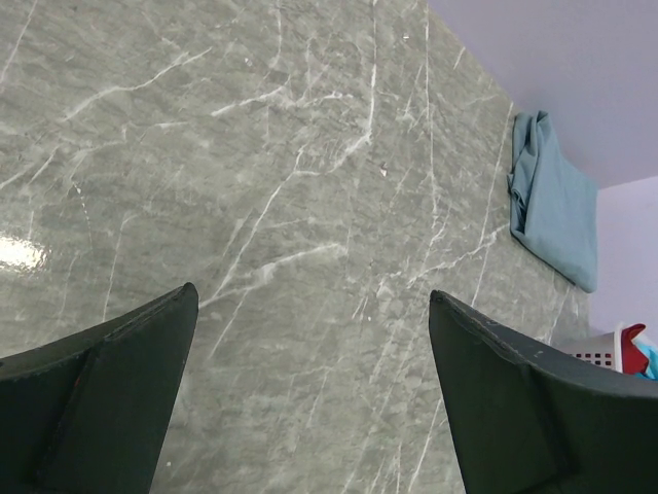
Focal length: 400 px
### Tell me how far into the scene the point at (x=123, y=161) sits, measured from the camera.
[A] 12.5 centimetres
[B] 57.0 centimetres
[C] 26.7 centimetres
[C]

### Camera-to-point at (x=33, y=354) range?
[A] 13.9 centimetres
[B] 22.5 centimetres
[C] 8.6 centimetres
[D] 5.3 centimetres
[C]

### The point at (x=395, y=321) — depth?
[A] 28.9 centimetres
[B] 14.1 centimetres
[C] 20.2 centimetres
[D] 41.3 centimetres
[D]

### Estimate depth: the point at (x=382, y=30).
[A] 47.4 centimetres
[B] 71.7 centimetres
[A]

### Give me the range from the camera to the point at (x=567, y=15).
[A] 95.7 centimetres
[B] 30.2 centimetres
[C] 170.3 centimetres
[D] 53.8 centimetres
[D]

